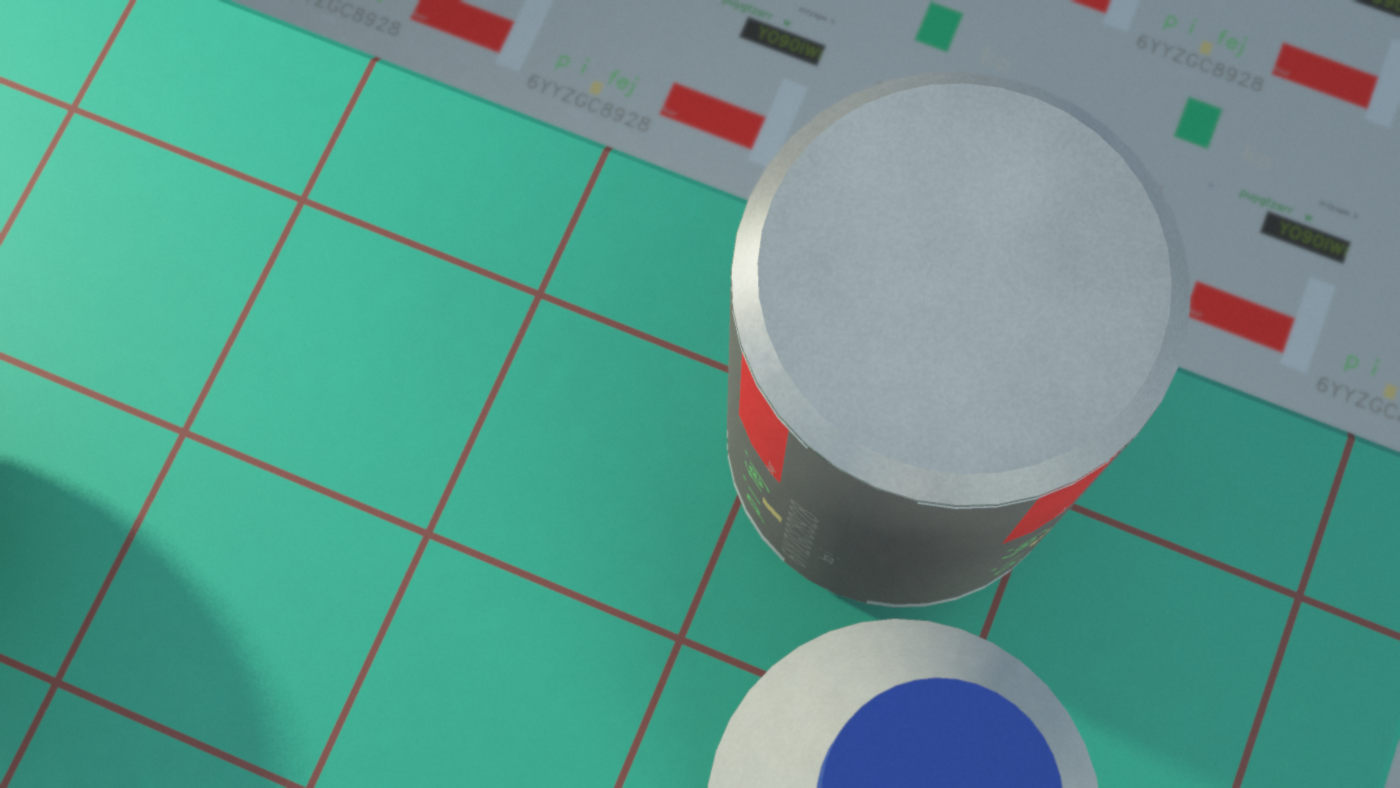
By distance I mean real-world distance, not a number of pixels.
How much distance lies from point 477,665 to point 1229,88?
1.089m

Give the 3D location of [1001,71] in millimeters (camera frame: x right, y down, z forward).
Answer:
(224, -240, 1341)

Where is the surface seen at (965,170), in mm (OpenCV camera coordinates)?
(43, -36, 292)

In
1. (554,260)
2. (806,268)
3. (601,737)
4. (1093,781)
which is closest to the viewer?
(1093,781)

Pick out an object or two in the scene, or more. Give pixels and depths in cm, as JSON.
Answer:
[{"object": "can", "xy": [943, 331], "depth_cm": 28.4}]

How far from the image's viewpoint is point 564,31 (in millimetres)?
1352

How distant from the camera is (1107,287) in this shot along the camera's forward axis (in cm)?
28.6

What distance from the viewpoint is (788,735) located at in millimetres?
254

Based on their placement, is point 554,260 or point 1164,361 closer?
point 1164,361

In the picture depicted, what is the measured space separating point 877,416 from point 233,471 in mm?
171

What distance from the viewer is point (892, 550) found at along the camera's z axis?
32.1 centimetres

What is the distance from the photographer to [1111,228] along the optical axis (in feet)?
0.948

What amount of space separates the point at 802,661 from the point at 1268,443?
0.547 feet

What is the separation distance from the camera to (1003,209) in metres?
0.290

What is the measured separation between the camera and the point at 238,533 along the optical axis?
0.388 m

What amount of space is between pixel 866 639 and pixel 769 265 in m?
0.062

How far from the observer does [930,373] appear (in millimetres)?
282
